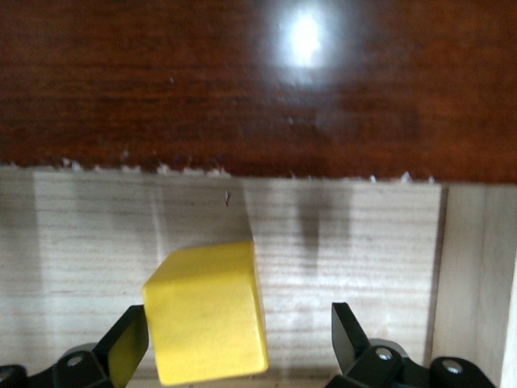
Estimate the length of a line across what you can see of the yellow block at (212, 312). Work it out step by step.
Actual size ~ 4.8 cm
Opposite edges: (147, 321), (260, 306)
Size in the image = sqrt((260 - 147)**2 + (321 - 306)**2) = 114 px
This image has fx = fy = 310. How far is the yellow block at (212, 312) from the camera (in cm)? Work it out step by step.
Depth = focal length * actual size / size in the image = 310 * 4.8 / 114 = 13.1 cm
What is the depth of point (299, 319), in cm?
18.1
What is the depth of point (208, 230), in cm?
17.6
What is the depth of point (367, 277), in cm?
18.0
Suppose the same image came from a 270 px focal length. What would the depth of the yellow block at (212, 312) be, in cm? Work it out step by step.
Depth = focal length * actual size / size in the image = 270 * 4.8 / 114 = 11.4 cm
